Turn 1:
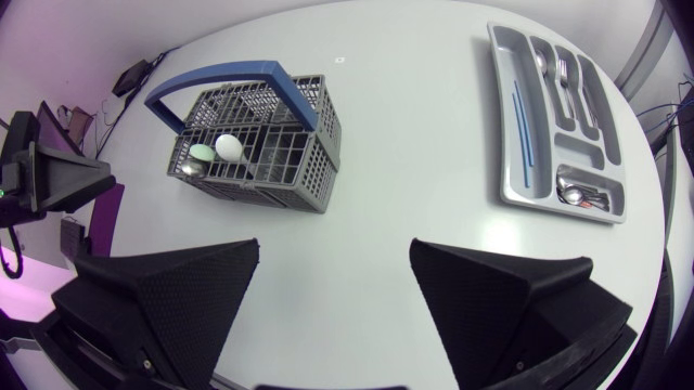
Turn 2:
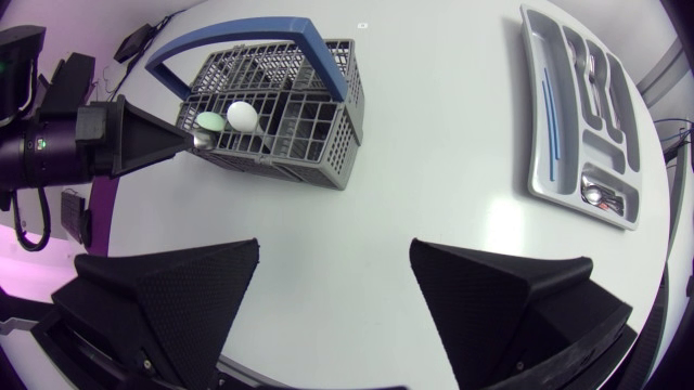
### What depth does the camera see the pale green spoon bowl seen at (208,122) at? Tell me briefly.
Its depth is about 22.9 cm.

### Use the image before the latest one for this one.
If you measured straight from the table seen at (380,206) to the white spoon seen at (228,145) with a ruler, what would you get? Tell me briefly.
Straight line: 20.9 cm.

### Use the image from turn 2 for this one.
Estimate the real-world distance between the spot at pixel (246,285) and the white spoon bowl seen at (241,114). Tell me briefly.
Just about 16.8 cm.

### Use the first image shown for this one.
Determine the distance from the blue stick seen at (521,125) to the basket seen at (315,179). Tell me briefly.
About 34.2 cm apart.

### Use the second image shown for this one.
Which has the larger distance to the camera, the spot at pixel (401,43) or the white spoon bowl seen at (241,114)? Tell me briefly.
Looks like the spot at pixel (401,43).

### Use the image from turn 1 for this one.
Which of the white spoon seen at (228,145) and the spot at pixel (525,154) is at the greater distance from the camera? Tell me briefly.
It would be the spot at pixel (525,154).

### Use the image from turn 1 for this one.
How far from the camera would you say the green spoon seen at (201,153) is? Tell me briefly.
26.4 cm, roughly.

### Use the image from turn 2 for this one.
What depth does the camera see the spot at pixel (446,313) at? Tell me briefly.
About 8.0 cm from the camera.

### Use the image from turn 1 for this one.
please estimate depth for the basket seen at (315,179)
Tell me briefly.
I'd say 28.6 cm.

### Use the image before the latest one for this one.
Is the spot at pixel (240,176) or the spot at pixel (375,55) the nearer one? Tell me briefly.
The spot at pixel (240,176) is in front.

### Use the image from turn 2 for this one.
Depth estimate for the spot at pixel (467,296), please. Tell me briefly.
Approximately 6.7 cm.

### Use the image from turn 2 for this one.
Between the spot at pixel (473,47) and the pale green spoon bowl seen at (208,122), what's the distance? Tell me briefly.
Close to 41.6 cm.

